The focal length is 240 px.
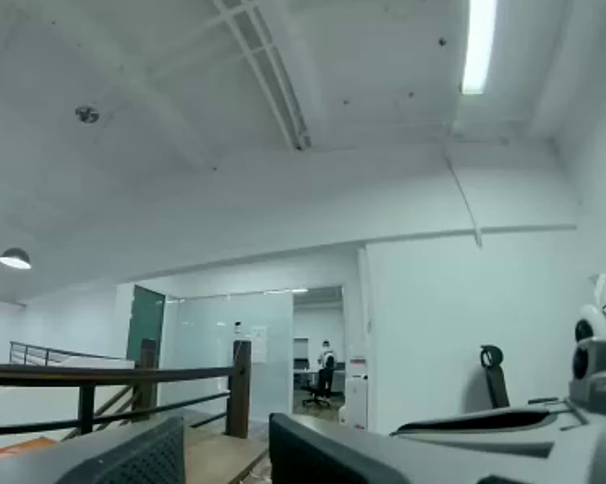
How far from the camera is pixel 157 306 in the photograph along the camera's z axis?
3.935 m

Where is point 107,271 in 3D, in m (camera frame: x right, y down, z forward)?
(-2.690, 0.288, 2.689)

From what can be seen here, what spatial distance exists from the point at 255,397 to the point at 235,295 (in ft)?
6.199

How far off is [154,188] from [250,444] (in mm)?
3389

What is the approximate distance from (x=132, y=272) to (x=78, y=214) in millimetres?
1870

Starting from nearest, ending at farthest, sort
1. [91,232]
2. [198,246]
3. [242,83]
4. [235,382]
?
[235,382] → [242,83] → [198,246] → [91,232]

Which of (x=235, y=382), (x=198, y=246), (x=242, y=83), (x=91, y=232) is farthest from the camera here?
(x=91, y=232)

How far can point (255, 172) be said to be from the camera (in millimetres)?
2827

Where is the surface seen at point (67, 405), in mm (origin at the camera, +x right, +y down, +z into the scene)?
(-2095, 1427, 1188)

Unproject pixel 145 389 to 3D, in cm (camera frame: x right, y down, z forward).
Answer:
(-178.0, 168.4, 206.0)

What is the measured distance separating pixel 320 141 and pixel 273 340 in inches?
119.39

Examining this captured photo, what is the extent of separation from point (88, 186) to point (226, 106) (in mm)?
2339

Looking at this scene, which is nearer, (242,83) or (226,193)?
(242,83)

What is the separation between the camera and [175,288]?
4465 millimetres

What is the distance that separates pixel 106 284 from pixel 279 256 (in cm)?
260.9

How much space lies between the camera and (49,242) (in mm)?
3256

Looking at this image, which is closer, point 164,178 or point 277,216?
point 277,216

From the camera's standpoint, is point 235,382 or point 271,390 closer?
point 235,382

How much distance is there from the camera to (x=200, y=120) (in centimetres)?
243.0

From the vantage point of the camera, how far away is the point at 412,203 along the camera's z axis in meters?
2.345

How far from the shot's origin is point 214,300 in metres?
4.332

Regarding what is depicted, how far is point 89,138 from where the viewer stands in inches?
83.46

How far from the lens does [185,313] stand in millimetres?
4296
